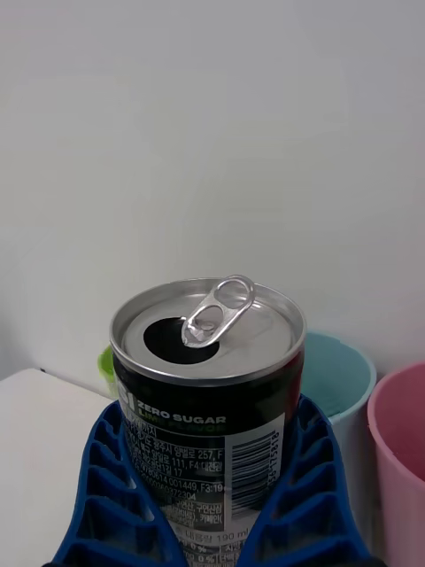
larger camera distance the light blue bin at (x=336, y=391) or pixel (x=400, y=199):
the light blue bin at (x=336, y=391)
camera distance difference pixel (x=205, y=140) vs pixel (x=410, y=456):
3.3 inches
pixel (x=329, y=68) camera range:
11.2 inches
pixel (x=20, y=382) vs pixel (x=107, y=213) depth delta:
15.2 inches
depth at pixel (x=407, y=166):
10.9 inches
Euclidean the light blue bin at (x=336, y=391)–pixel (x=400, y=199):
7.7 inches
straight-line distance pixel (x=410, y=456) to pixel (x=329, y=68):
13.2 inches
